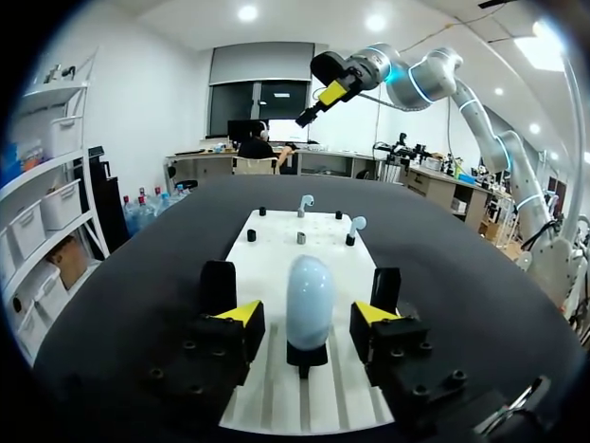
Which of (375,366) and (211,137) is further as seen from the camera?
(211,137)

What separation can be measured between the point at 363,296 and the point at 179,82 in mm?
3169

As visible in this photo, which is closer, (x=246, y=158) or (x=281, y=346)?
(x=281, y=346)

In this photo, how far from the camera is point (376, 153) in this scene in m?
2.263

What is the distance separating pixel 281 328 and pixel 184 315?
8.2 cm

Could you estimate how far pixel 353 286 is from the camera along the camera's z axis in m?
0.168

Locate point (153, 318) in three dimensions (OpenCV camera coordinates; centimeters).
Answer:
(-11.9, 7.8, 12.1)

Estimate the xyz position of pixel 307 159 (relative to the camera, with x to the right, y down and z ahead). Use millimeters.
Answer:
(158, -825, 2581)

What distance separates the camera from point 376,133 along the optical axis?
2499mm

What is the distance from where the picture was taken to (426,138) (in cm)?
236.0

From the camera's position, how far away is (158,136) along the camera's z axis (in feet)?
6.095

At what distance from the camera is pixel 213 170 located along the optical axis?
104.80 inches

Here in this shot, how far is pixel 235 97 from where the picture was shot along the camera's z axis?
2529 millimetres

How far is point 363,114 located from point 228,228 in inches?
111.92

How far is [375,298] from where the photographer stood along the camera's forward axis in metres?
0.123

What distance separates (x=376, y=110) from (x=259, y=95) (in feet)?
5.674

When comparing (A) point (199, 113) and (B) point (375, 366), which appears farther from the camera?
(A) point (199, 113)

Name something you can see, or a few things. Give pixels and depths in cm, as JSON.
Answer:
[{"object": "black stand", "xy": [306, 355], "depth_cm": 8.3}]
